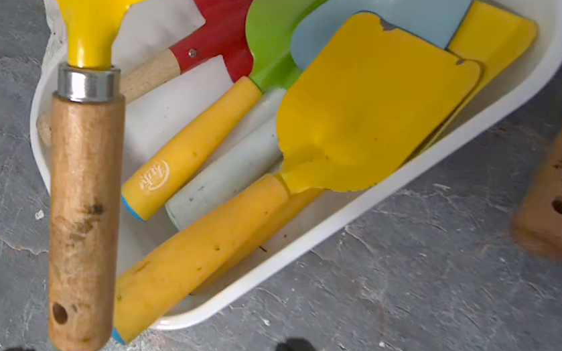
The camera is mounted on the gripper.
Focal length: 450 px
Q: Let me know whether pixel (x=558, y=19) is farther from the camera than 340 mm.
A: no
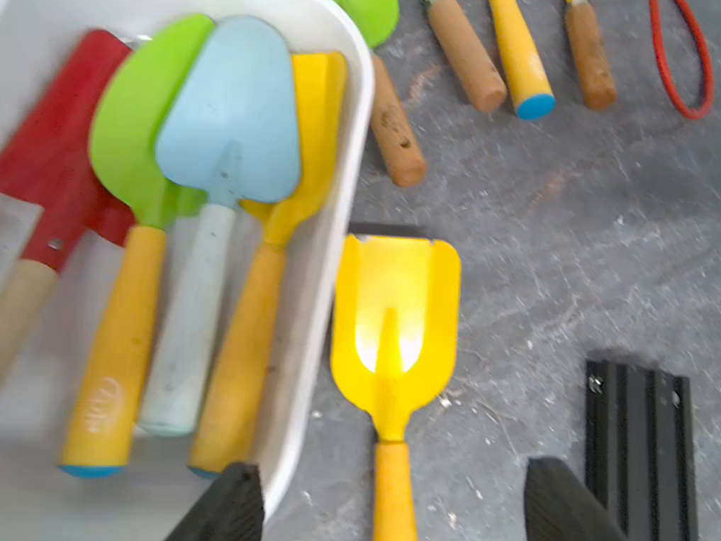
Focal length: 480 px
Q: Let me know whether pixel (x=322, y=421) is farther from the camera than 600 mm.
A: no
